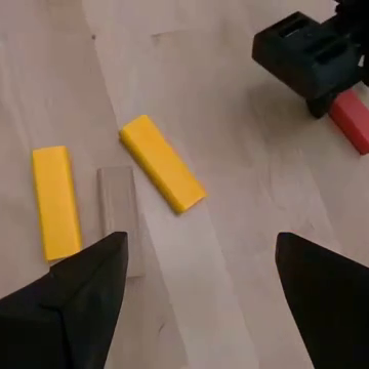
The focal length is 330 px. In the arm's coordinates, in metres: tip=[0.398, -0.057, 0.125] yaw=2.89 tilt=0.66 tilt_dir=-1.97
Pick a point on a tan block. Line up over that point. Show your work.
Tan block: at (118, 209)
Where the gripper would land: (167, 265)
Error right in the picture ~ -0.035 m
Error up in the picture ~ 0.036 m
Picture right, in the arm's axes = (cos(yaw), sin(yaw)) = (cos(2.89), sin(2.89)) = (-0.969, 0.249)
Picture up, in the arm's axes = (-sin(yaw), cos(yaw)) = (-0.249, -0.969)
Move = error right * picture right + error up * picture up = -0.035 * (-0.969, 0.249) + 0.036 * (-0.249, -0.969) = (0.025, -0.044) m
New position = tip + move = (0.398, -0.057) + (0.025, -0.044) = (0.423, -0.101) m
Distance to move = sqrt(0.025**2 + (-0.044)**2) = 0.051 m
Lined up before the move (within 0.02 m)? 0.051 >= 0.02, so no
